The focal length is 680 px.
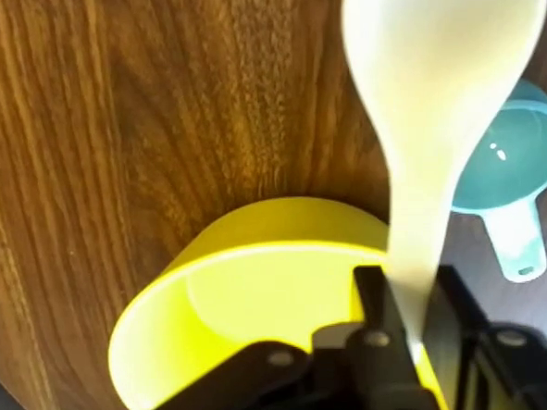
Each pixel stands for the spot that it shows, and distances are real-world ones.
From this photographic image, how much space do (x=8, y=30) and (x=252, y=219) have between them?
12.6 cm

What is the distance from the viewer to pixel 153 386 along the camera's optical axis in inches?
13.61

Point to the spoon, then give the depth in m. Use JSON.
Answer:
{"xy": [441, 25], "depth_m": 0.138}

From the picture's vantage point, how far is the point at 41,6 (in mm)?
271

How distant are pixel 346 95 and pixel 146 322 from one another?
13.9cm

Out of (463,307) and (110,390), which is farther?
(110,390)

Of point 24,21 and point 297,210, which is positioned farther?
point 297,210

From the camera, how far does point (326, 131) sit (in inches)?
12.14

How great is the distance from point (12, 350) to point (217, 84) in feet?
0.770

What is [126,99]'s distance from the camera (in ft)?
0.979

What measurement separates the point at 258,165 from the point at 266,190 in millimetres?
16

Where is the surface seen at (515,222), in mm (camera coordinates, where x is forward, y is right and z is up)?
(313, 112, -8)

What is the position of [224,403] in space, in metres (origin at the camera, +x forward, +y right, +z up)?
(0.106, -0.008, -0.031)

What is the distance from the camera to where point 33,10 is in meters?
0.272

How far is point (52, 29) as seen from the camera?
27.7 centimetres

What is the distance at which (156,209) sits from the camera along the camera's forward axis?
0.341 metres

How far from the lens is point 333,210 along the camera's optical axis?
0.315 meters

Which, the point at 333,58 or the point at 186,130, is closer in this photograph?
the point at 333,58
